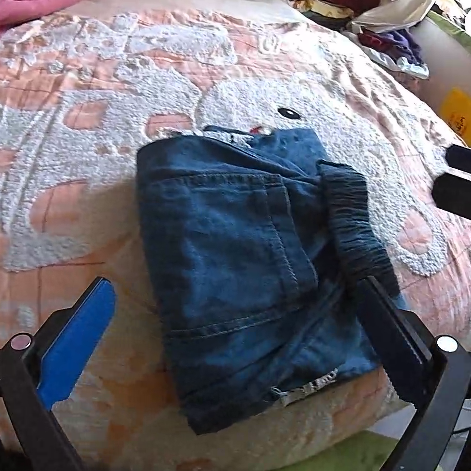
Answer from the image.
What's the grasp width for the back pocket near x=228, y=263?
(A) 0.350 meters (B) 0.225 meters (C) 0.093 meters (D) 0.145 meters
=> C
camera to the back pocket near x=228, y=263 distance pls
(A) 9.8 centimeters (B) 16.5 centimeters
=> B
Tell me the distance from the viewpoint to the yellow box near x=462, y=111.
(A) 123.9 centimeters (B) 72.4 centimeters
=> A
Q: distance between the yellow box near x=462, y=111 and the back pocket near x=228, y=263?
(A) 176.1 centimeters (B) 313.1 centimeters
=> A
